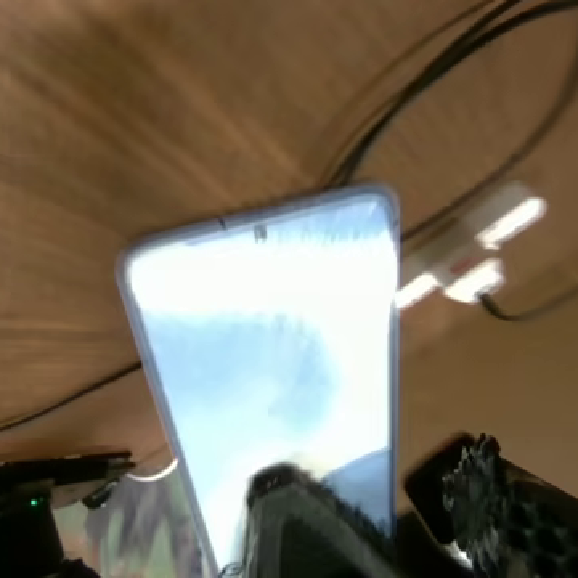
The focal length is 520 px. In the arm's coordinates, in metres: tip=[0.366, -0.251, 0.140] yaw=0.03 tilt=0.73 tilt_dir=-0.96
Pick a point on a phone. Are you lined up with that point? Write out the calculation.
Phone: at (257, 289)
Going straight down, the gripper lands at: (11, 27)
Offset right in the picture ≈ 0.031 m
Offset up in the picture ≈ -0.019 m
Picture right, in the arm's axes = (cos(yaw), sin(yaw)) = (cos(0.03), sin(0.03)) = (1.000, 0.030)
Picture up, in the arm's axes = (-sin(yaw), cos(yaw)) = (-0.030, 1.000)
Move = offset right · picture right + offset up · picture up = 0.031 · (1.000, 0.030) + (-0.019) · (-0.030, 1.000) = (0.032, -0.018) m
Target = tip + move = (0.366, -0.251) + (0.032, -0.018) = (0.398, -0.269) m
Length of the move = √(0.032² + (-0.018)²) = 0.037 m
Lined up (within 0.02 m)? 0.037 ≥ 0.02, so no
